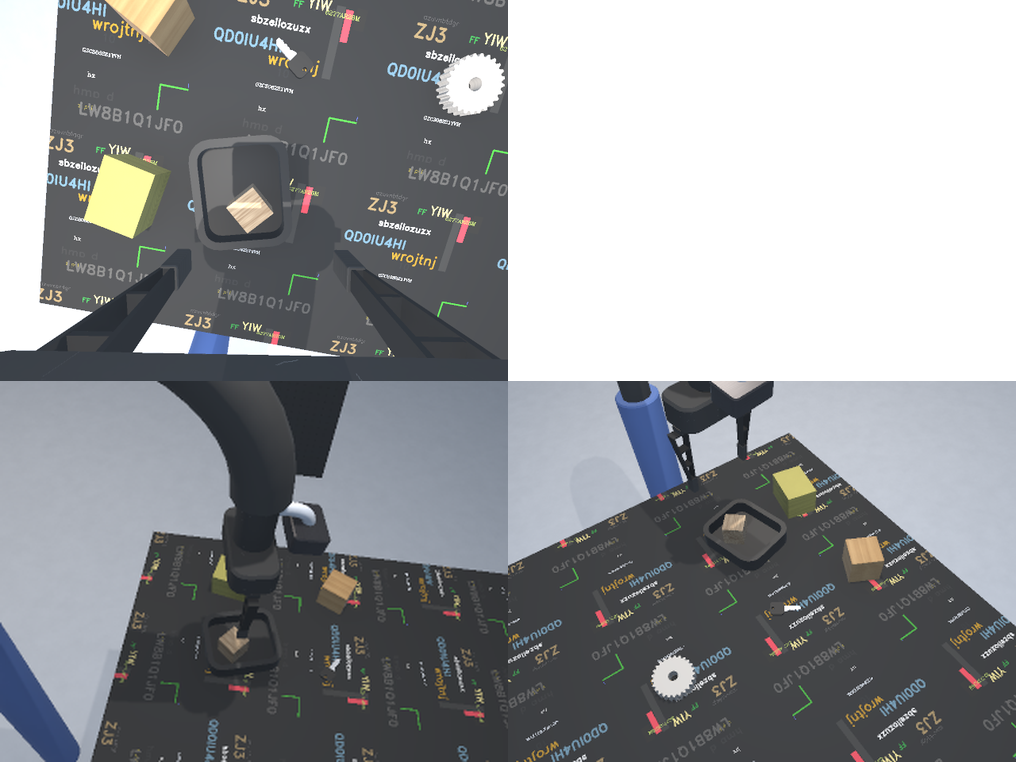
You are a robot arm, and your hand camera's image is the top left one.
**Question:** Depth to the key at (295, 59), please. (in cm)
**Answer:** ~24.1 cm

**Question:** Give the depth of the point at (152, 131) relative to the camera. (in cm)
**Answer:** ~25.6 cm

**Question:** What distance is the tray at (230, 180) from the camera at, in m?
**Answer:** ~0.260 m

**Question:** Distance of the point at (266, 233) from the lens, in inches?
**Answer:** ~10.4 in

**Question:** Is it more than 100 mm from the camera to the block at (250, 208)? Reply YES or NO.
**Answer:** YES

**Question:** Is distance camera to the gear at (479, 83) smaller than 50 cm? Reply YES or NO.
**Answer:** YES

